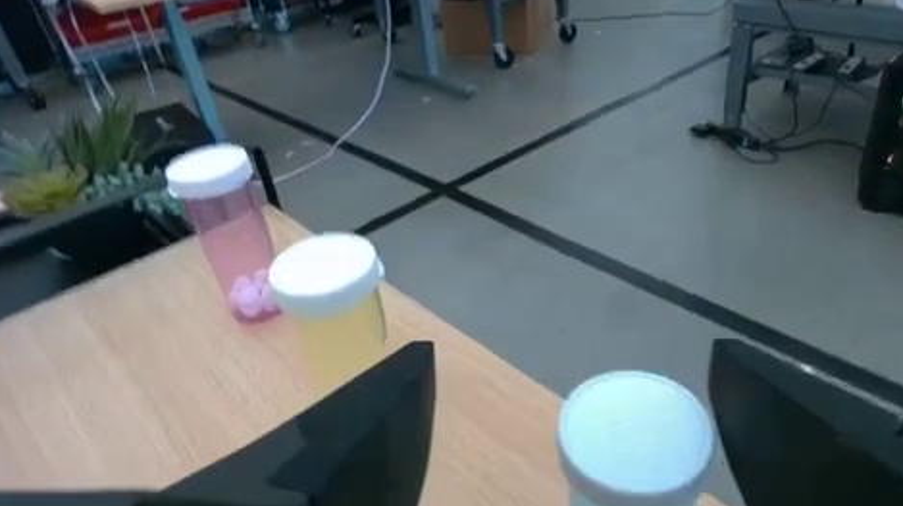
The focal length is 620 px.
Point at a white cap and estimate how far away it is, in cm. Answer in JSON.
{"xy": [634, 420], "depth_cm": 10.5}
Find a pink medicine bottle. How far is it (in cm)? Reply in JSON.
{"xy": [214, 189], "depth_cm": 20.3}
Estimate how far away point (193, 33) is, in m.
4.348
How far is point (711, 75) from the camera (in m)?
3.197
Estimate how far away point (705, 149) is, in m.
2.544
